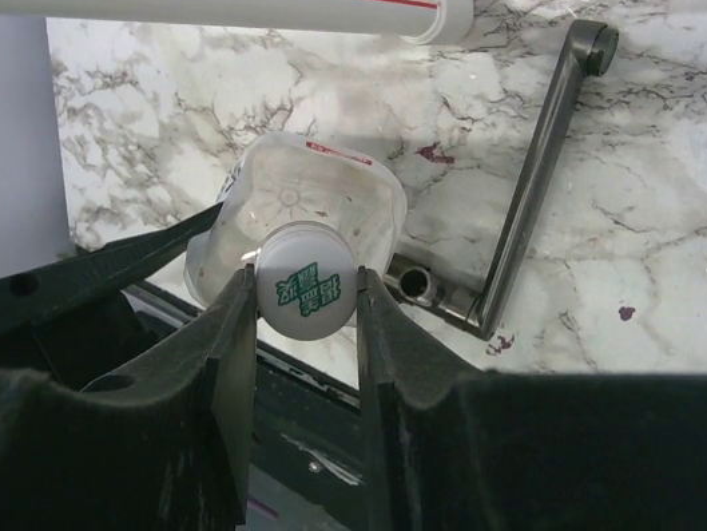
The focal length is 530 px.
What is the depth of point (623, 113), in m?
0.274
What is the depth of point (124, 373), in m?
0.079
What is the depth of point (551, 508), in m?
0.031
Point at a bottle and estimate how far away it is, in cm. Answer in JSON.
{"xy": [313, 210], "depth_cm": 17.7}
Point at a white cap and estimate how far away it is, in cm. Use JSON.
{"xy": [305, 262], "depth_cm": 14.4}
